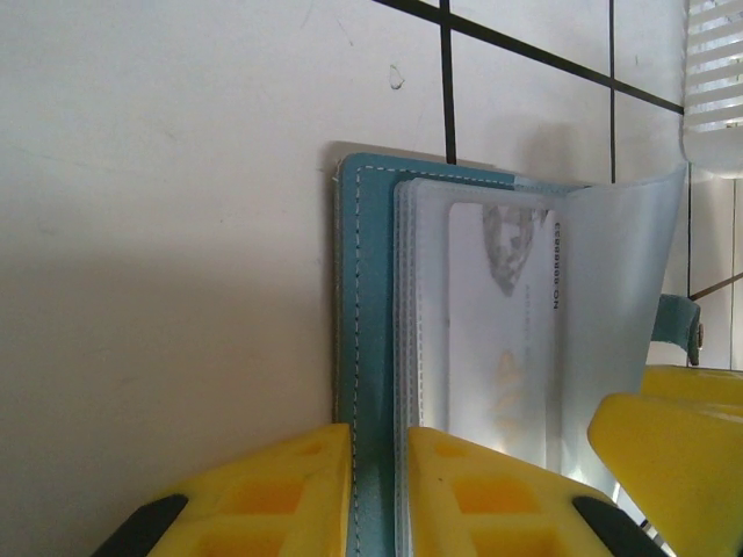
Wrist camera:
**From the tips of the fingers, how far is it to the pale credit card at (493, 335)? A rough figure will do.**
4cm

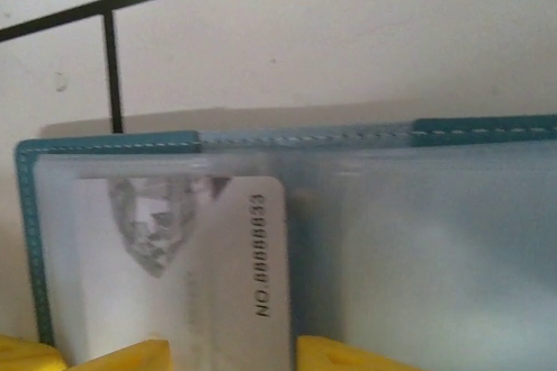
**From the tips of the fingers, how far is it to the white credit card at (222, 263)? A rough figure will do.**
2cm

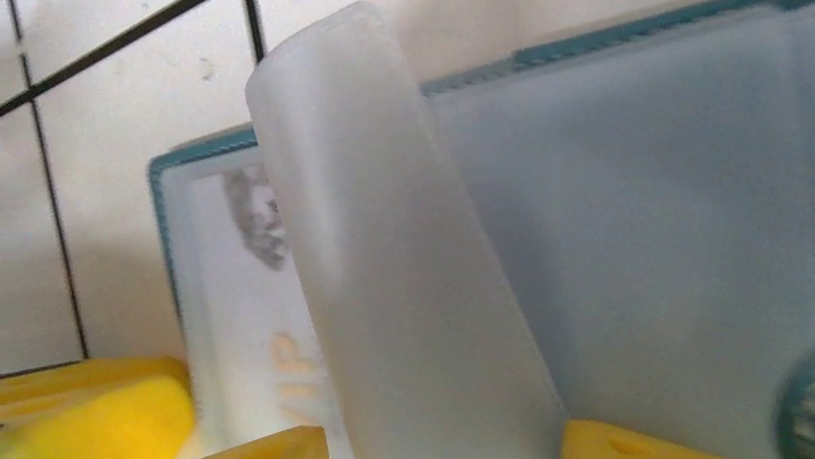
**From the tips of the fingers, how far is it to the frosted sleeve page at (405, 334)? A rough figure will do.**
2cm

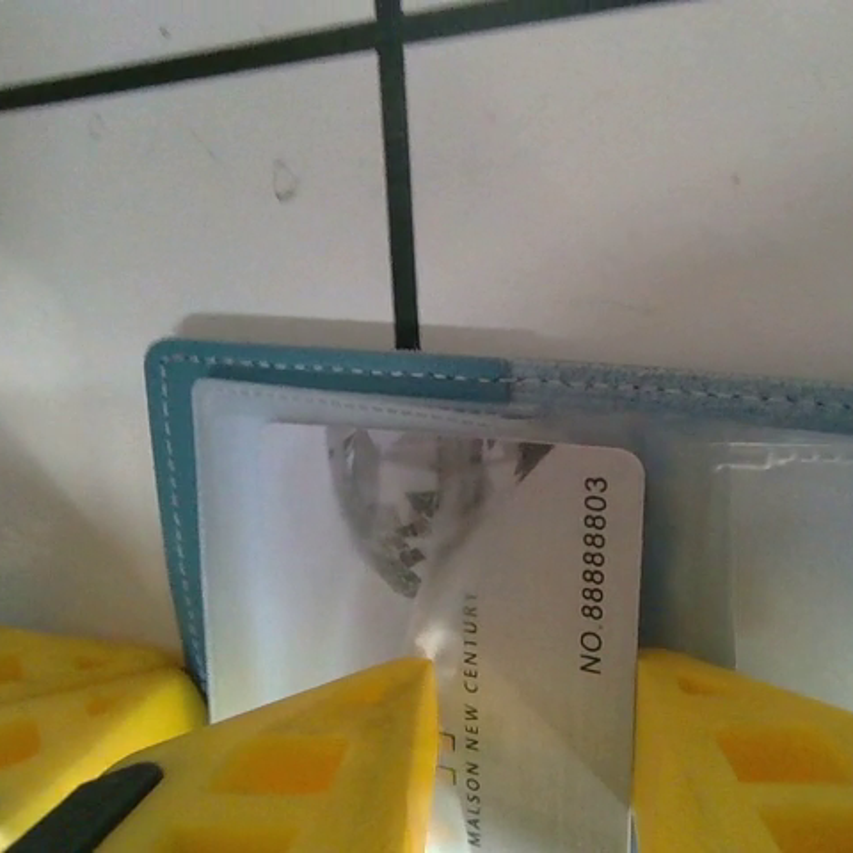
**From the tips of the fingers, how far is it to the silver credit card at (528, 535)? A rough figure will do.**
2cm

